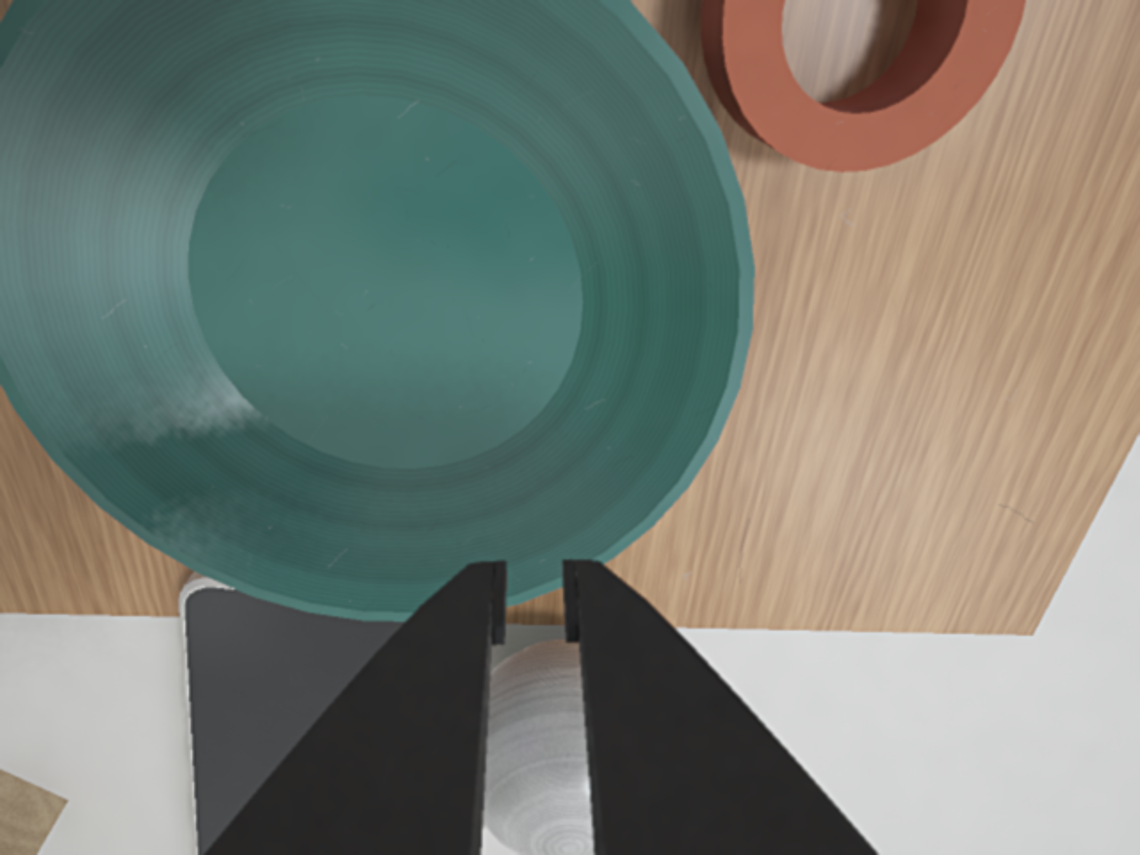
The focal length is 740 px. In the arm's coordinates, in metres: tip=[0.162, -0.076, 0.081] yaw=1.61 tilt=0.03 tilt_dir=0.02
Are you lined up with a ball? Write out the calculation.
Ball: at (538, 754)
Where the gripper would land: (532, 376)
Offset right in the image ≈ 0.001 m
Offset up in the image ≈ -0.080 m
Image right, in the arm's axes = (cos(yaw), sin(yaw)) = (cos(1.61), sin(1.61)) = (-0.039, 0.999)
Image up, in the arm's axes = (-sin(yaw), cos(yaw)) = (-0.999, -0.039)
Move = offset right * image right + offset up * image up = 0.001 * (-0.039, 0.999) + (-0.080) * (-0.999, -0.039) = (0.080, 0.004) m
New position = tip + move = (0.162, -0.076) + (0.080, 0.004) = (0.242, -0.072) m
Distance to move = sqrt(0.080^2 + 0.004^2) = 0.080 m
Lined up (within 0.02 m)? 0.080 >= 0.02, so no
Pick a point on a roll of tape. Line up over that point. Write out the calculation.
Roll of tape: at (868, 118)
Where the gripper would land: (532, 376)
Offset right in the image ≈ 0.062 m
Offset up in the image ≈ 0.060 m
Image right, in the arm's axes = (cos(yaw), sin(yaw)) = (cos(1.61), sin(1.61)) = (-0.039, 0.999)
Image up, in the arm's axes = (-sin(yaw), cos(yaw)) = (-0.999, -0.039)
Move = offset right * image right + offset up * image up = 0.062 * (-0.039, 0.999) + 0.060 * (-0.999, -0.039) = (-0.062, 0.060) m
New position = tip + move = (0.162, -0.076) + (-0.062, 0.060) = (0.100, -0.016) m
Distance to move = sqrt((-0.062)^2 + 0.060^2) = 0.086 m
Lined up before the move (within 0.02 m)? 0.086 >= 0.02, so no
